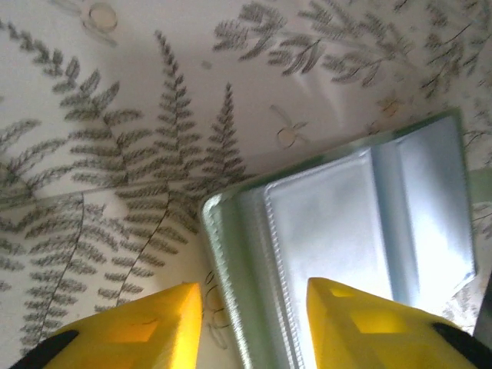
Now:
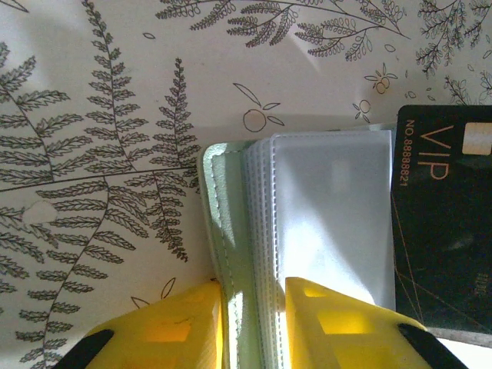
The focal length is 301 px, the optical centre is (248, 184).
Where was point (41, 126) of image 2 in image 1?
[121, 138]
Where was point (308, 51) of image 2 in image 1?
[332, 79]
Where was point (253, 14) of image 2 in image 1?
[289, 47]
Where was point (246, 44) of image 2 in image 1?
[282, 73]
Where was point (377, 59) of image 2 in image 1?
[388, 86]
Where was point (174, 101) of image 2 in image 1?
[223, 120]
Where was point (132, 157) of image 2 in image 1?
[189, 166]
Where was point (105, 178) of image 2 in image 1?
[167, 183]
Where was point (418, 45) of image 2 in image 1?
[423, 75]
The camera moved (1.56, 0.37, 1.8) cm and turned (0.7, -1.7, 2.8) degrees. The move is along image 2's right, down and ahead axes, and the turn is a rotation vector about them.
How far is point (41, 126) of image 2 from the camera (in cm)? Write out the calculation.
Same point in image 1: (121, 138)
Lens distortion: small
Without the rotation = (121, 138) rotated by (-0.7, 1.7, -2.8) degrees = (130, 148)
Disparity in x = 130 - 41 = 89 px
Pixels from centre = 130 - 248 = -118 px
Depth = (focal length * move right - pixels from centre * move ahead) / disparity = (301 * 1.56 - (-118) * 1.8) / 89 = (469.56 - (-212.4)) / 89 = 681.96 / 89 = 7.7 cm
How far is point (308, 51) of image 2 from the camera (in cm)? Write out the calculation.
Same point in image 1: (332, 79)
Lens distortion: small
Without the rotation = (332, 79) rotated by (-0.7, 1.7, -2.8) degrees = (336, 78)
Disparity in x = 336 - 308 = 28 px
Pixels from centre = 336 - 248 = 88 px
Depth = (focal length * move right - pixels from centre * move ahead) / disparity = (301 * 1.56 - 88 * 1.8) / 28 = (469.56 - 158.4) / 28 = 311.16 / 28 = 11.1 cm
